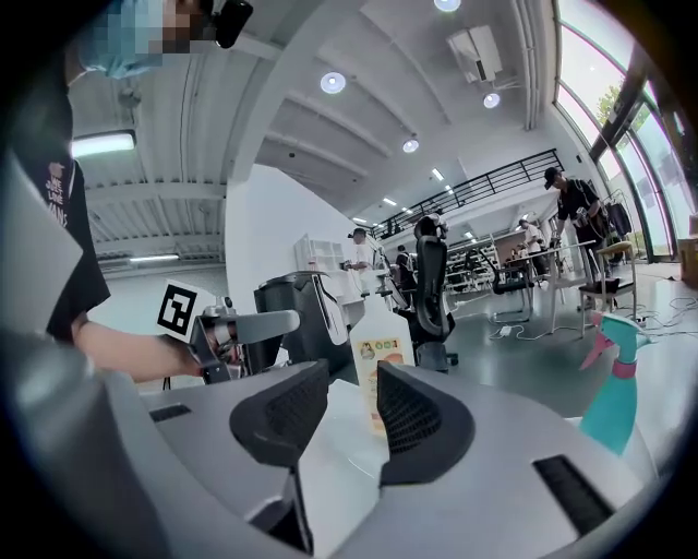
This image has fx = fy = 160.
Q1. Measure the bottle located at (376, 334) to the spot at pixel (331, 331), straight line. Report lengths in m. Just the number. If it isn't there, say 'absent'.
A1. 1.46

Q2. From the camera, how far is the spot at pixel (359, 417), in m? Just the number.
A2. 0.31

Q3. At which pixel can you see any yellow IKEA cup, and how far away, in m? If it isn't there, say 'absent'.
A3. absent

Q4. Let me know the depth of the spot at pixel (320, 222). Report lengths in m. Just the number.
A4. 3.47

